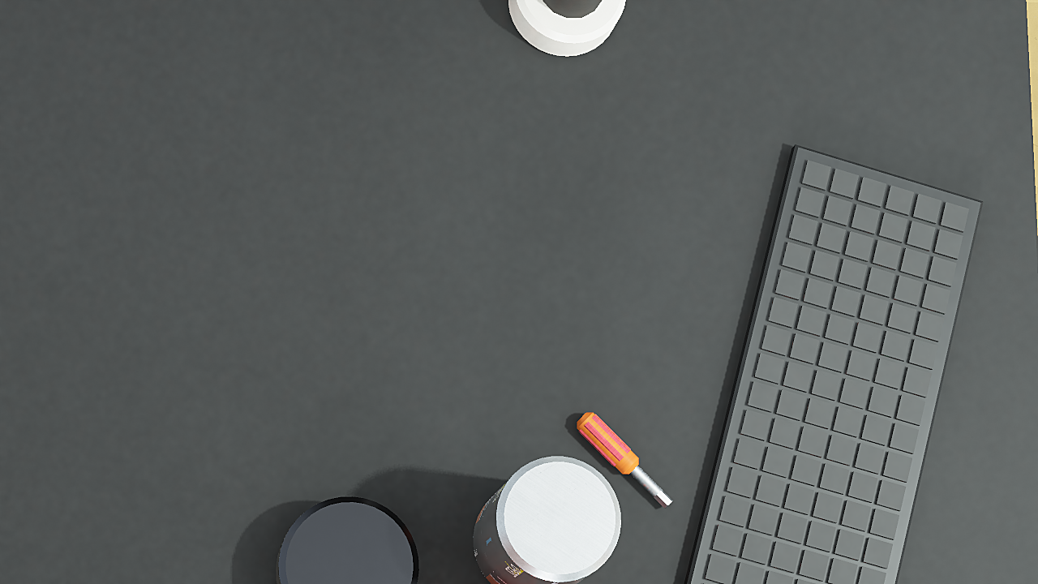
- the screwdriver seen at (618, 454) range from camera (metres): 1.65
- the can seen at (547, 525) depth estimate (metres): 1.53
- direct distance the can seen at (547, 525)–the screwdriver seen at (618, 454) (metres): 0.13
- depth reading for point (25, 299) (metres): 1.63
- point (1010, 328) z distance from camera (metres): 1.72
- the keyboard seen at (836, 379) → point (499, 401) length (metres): 0.22
